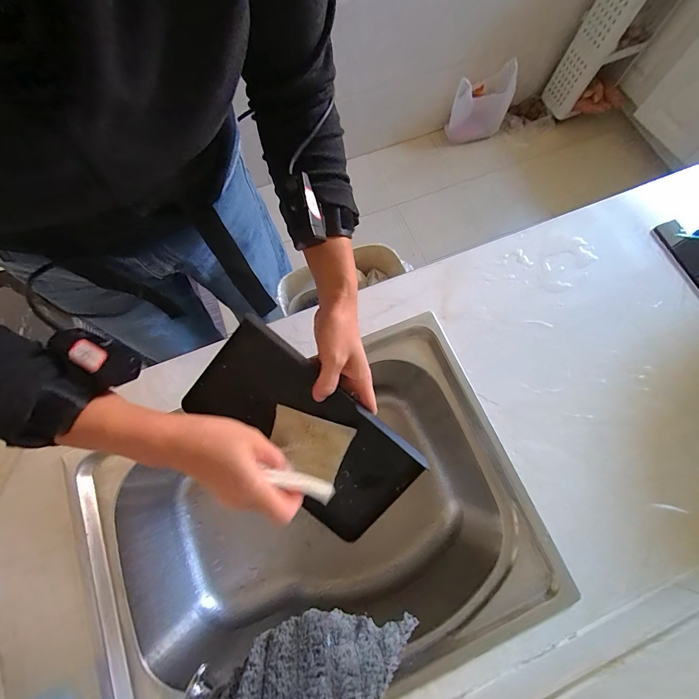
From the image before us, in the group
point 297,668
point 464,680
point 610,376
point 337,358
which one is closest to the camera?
point 297,668

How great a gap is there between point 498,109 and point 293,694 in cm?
183.7

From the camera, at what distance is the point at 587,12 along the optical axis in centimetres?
126.2

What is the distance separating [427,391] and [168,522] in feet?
1.618

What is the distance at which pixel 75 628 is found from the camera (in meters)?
0.427

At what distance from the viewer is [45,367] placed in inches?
12.00

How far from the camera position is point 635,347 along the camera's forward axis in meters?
0.544

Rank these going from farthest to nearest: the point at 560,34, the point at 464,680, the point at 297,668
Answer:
the point at 560,34 → the point at 464,680 → the point at 297,668

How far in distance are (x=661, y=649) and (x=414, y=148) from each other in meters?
1.674

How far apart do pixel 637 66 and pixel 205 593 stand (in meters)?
2.236

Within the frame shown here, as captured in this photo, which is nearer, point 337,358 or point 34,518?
point 337,358

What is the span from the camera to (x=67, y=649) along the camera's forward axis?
0.417m

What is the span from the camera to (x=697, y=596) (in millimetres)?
415

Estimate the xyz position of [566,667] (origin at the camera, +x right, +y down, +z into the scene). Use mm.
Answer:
(250, 367, 410)

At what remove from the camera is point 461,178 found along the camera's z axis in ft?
5.173

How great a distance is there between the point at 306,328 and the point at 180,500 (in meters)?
0.394

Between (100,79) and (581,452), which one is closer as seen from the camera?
(100,79)

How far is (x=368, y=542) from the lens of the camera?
26.48 inches

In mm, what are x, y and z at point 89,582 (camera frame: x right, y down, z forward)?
(-328, 294, 449)

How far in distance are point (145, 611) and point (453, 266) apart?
671mm

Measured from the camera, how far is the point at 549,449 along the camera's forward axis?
1.704ft

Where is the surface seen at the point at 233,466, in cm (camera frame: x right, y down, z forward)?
(-10.5, 10.6, 32.2)
